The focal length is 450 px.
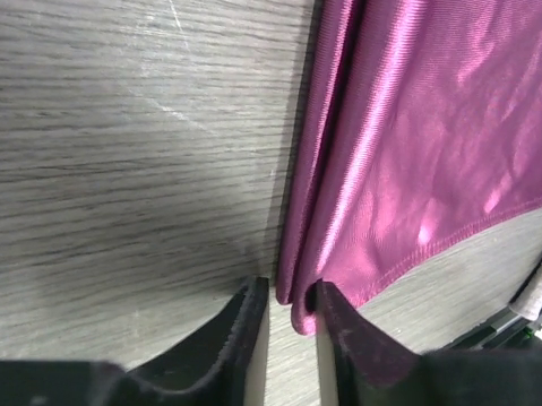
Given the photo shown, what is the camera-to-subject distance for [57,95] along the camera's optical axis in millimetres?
86

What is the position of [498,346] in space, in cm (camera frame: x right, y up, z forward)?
(24.8, -15.6, 45.8)

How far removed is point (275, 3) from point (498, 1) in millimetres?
102

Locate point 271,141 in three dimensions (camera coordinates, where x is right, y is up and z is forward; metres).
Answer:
(0.000, 0.017, 0.124)

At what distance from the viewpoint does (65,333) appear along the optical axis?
113 millimetres

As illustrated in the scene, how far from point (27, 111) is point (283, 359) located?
144 millimetres

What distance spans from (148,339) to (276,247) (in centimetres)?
4.9

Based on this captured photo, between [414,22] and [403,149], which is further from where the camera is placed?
[403,149]

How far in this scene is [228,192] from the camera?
123 mm

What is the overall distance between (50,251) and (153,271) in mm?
28

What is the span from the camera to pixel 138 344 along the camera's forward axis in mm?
131

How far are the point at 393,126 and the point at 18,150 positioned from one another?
112mm

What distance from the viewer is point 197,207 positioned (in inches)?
4.69

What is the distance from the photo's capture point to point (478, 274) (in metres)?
0.304

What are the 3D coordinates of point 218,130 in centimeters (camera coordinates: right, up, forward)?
(-1.3, 1.8, 11.2)

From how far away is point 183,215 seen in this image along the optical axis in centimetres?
11.8

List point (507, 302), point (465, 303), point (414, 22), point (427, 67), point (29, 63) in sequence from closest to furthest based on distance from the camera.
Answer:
point (29, 63) < point (414, 22) < point (427, 67) < point (465, 303) < point (507, 302)

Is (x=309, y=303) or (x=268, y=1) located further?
(x=309, y=303)

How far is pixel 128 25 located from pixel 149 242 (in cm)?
5.2

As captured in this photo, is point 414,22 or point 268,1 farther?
point 414,22

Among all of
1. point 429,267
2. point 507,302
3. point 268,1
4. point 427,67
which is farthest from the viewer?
point 507,302

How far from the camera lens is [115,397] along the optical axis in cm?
3.2

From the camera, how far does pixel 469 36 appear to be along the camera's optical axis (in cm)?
15.7
